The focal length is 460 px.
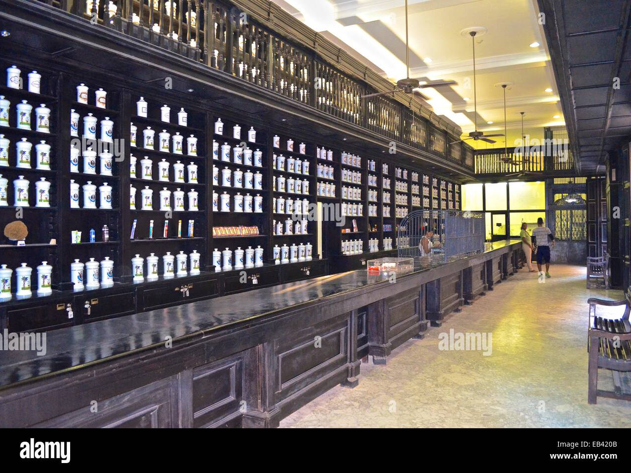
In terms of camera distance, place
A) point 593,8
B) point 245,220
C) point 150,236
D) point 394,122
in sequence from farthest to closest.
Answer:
1. point 394,122
2. point 245,220
3. point 150,236
4. point 593,8

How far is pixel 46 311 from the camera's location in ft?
12.4

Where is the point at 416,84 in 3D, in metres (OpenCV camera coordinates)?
(1.24, -1.86, 5.65)

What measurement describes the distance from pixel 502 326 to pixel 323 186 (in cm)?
346

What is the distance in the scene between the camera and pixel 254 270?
6.03 metres

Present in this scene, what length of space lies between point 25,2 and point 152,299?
2.71m

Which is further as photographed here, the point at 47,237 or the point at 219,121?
the point at 219,121

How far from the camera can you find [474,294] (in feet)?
27.3

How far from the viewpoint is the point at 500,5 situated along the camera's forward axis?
6.83 m

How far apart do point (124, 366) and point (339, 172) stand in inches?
256

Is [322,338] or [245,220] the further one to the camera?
[245,220]

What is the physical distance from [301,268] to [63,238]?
3579mm

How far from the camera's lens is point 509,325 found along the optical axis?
21.0 feet

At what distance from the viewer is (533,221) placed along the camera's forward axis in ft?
53.5

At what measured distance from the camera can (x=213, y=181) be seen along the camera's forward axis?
222 inches

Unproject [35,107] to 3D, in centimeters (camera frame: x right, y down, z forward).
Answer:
(-247, -114, 408)

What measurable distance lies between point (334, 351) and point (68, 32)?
3.18m

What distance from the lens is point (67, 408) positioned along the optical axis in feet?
5.66

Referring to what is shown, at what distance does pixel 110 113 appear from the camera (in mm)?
4509

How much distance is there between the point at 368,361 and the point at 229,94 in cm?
317

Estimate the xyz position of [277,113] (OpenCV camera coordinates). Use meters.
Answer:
(-0.47, -1.56, 5.81)

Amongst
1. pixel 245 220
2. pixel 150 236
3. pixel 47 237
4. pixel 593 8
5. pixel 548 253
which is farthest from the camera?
pixel 548 253

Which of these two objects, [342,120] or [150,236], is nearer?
[150,236]
